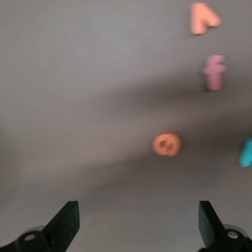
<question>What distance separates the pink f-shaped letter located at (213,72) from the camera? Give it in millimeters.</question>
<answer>196 mm.</answer>
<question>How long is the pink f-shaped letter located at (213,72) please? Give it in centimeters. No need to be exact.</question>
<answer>3 cm.</answer>
